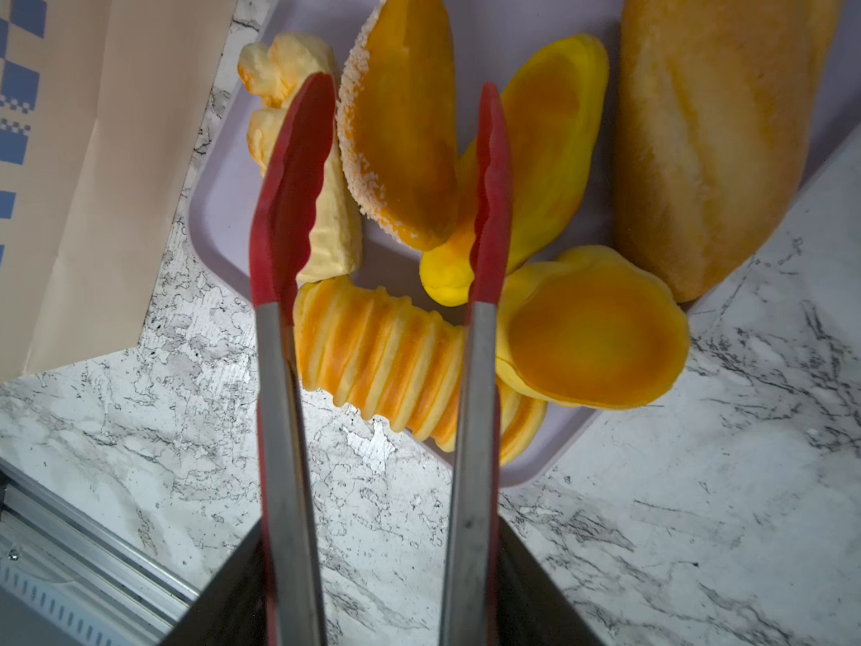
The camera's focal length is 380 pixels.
How much more must the gripper move forward for its fingers to be level with the long loaf @ column 722, row 146?
~3.7 in.
how much distance between gripper fingers and the sugar-crusted bun @ column 402, row 127
~5.3 in.
How far off is the ribbed roll @ column 379, row 359 from whoever took this picture?
~7.5 in.
up or down in the picture so the gripper points at the long loaf @ column 722, row 146
Up.
The long loaf @ column 722, row 146 sideways from the fingers: how far?
Right 5.2 in.
